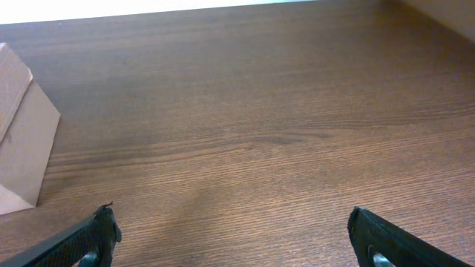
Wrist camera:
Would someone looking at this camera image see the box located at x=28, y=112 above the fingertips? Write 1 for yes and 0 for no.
1
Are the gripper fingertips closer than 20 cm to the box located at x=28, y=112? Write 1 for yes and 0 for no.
0
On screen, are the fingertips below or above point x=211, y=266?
above
